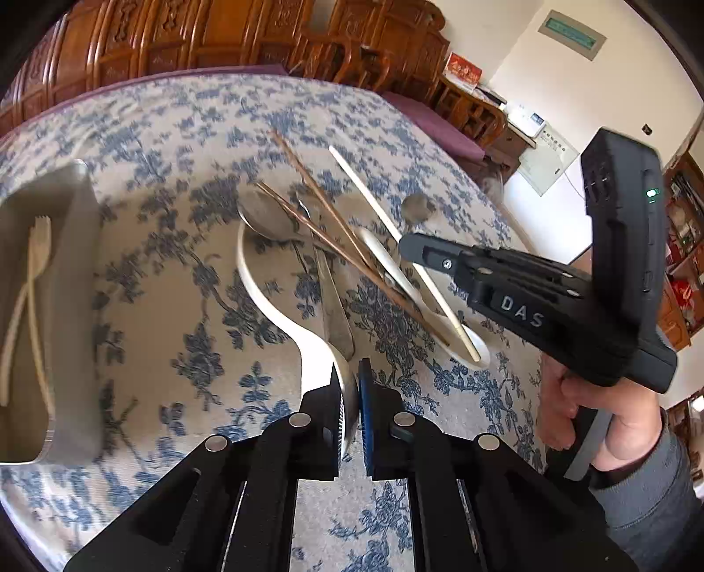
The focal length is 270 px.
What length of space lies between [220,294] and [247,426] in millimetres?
85

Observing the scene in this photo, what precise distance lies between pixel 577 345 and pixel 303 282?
169 millimetres

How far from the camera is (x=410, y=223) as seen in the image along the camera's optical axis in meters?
0.27

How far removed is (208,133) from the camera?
0.25 metres

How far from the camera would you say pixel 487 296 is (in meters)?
0.11

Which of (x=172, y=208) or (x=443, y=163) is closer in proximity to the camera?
(x=172, y=208)

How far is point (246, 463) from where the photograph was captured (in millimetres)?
65

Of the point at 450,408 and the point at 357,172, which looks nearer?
the point at 450,408

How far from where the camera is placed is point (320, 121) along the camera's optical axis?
1.134ft

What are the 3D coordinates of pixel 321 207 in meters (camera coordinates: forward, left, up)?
(0.237, 0.027, 0.084)

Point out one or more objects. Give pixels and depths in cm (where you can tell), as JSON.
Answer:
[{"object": "white chopstick", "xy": [396, 232]}, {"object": "metal organizer tray", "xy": [74, 273]}, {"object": "long white ladle-spoon", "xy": [263, 299], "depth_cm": 16.5}]

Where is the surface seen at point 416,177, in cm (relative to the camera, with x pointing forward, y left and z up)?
(34.5, -9.1, 17.0)

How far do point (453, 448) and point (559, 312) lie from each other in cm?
6.6

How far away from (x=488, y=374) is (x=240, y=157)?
1.056 feet

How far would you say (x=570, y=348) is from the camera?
0.08 m

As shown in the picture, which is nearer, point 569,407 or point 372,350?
point 569,407

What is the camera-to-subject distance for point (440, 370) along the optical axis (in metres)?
0.19

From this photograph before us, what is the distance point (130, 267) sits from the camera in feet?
0.47
